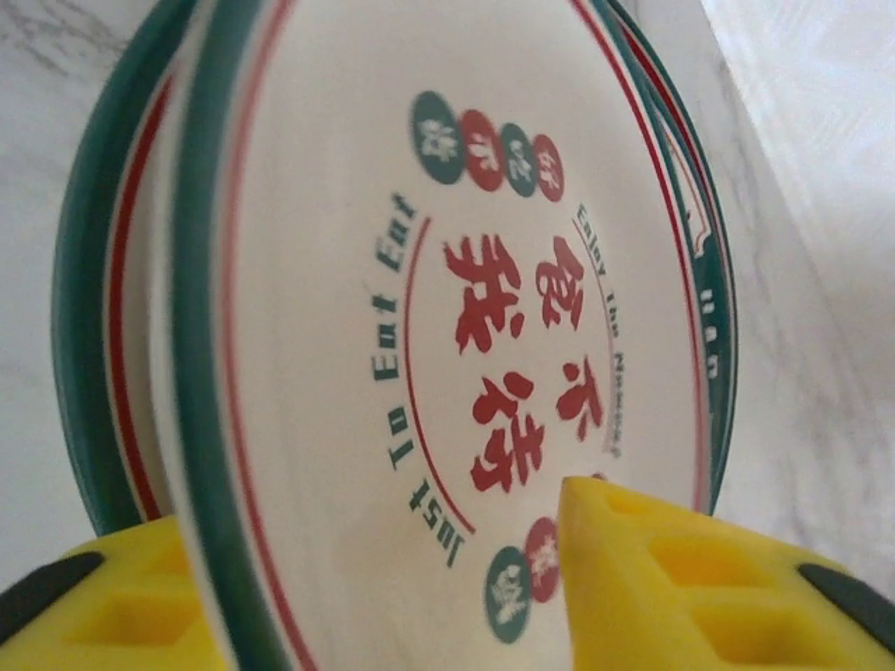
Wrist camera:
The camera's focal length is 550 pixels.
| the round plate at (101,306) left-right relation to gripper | left |
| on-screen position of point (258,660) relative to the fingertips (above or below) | below |
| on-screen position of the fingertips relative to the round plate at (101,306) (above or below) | below |
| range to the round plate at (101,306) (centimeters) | 7.3 |
